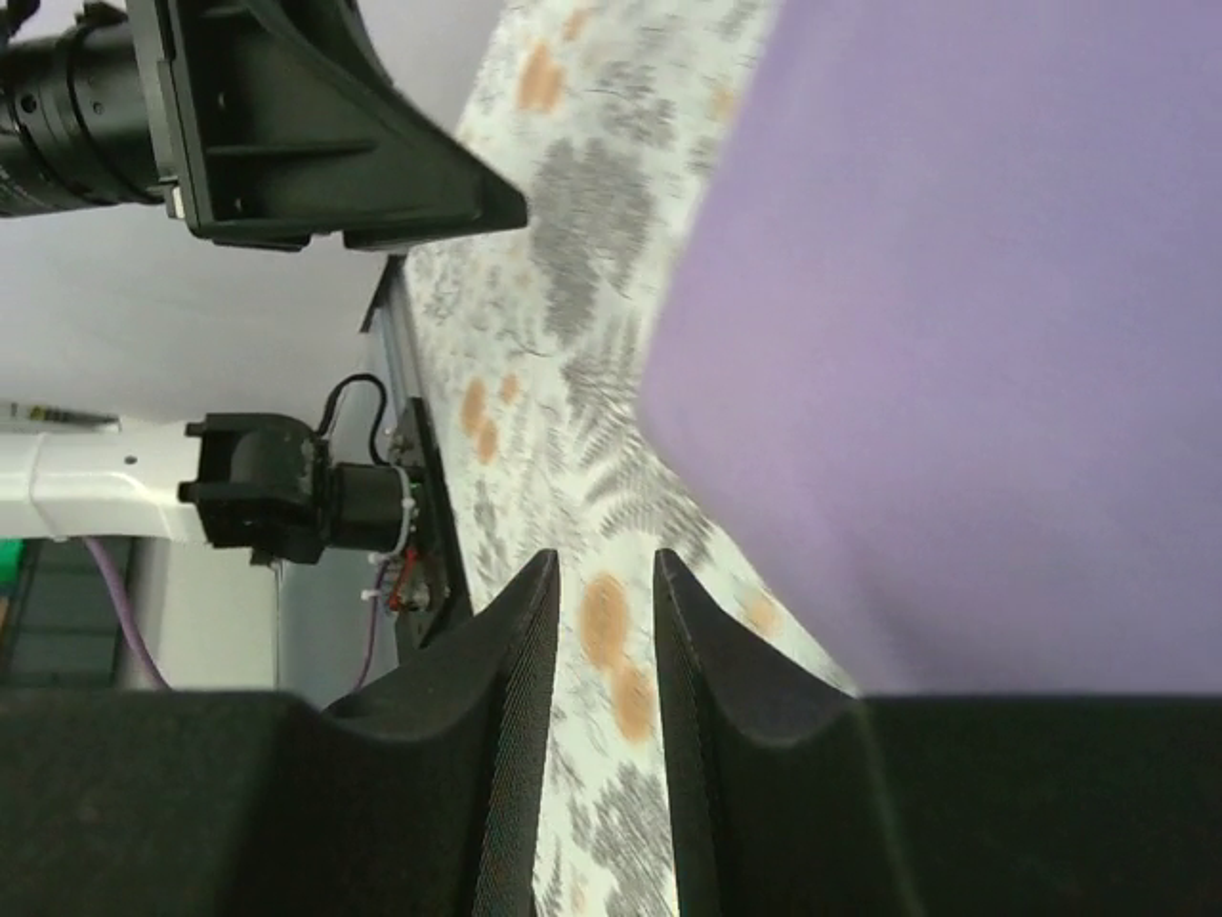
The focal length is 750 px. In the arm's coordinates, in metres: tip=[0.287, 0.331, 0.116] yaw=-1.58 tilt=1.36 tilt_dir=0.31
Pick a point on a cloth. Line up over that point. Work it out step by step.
Cloth: pixel (600, 109)
Going straight down, the gripper lands at: (914, 602)
Offset right in the picture ≈ -0.147 m
Offset up in the picture ≈ 0.278 m
Picture right, in the arm's axes = (cos(yaw), sin(yaw)) = (cos(-1.58), sin(-1.58)) = (-0.009, -1.000)
Picture up, in the arm's axes = (-sin(yaw), cos(yaw)) = (1.000, -0.009)
Move = offset right · picture right + offset up · picture up = -0.147 · (-0.009, -1.000) + 0.278 · (1.000, -0.009) = (0.279, 0.144) m
Goal = tip + move = (0.287, 0.331) + (0.279, 0.144) = (0.566, 0.475) m
Length of the move = √(0.279² + 0.144²) = 0.314 m
Already lined up (within 0.02 m)? 0.314 ≥ 0.02, so no
